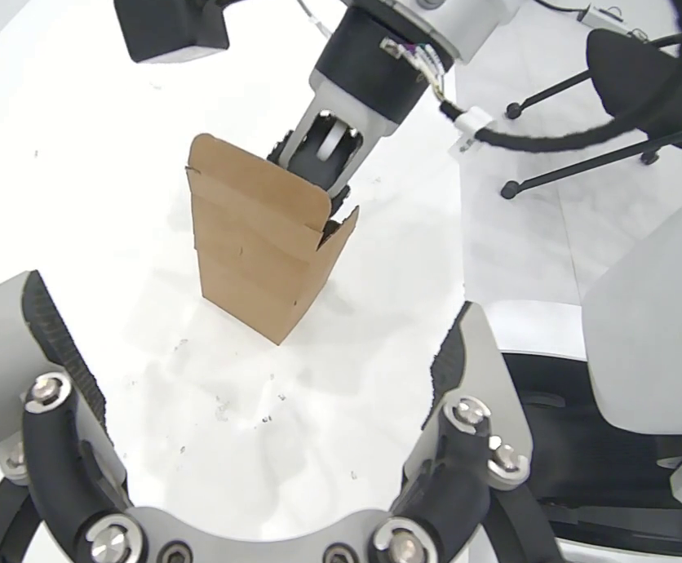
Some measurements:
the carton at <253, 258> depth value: 24 cm.
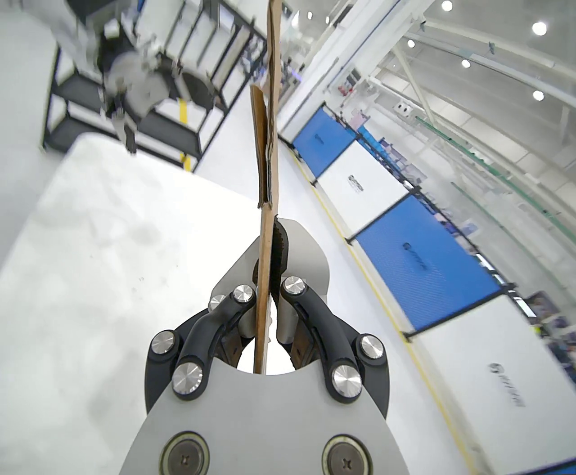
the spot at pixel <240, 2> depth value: 355 cm.
